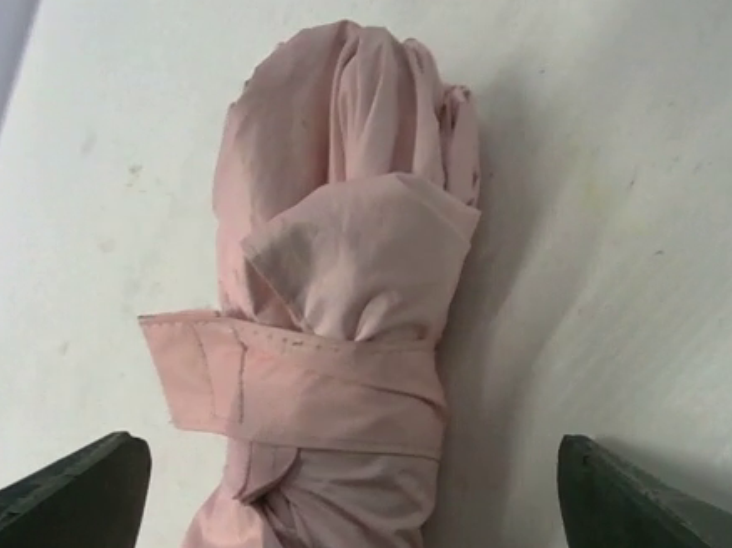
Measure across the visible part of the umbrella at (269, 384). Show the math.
Real span ≈ 6.9 cm
Opposite edges: (160, 376), (443, 399)
Apparent span = sqrt((443 - 160)^2 + (399 - 376)^2) = 284 px
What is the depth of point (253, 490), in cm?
14.9
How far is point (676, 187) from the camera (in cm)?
13.9
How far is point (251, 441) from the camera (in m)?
0.15
